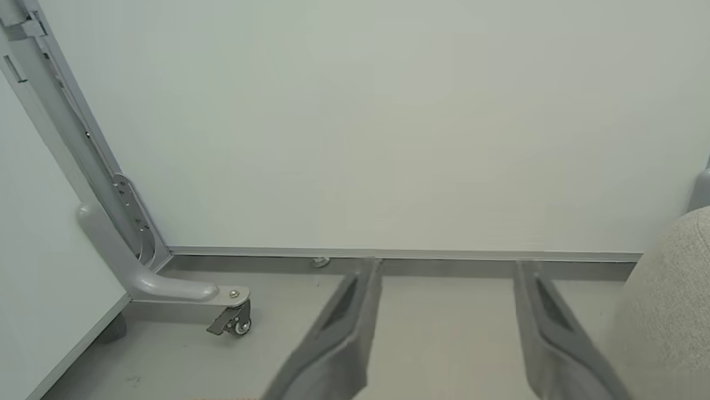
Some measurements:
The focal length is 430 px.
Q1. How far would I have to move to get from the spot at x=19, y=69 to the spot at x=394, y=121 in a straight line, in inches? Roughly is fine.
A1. 20 inches

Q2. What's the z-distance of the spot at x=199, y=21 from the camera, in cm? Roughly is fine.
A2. 65 centimetres

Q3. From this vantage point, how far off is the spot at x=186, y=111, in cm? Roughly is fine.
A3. 74 centimetres

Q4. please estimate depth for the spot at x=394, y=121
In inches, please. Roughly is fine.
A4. 26 inches

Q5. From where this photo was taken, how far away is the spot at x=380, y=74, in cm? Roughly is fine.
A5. 62 centimetres

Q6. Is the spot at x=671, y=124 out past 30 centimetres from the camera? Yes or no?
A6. yes

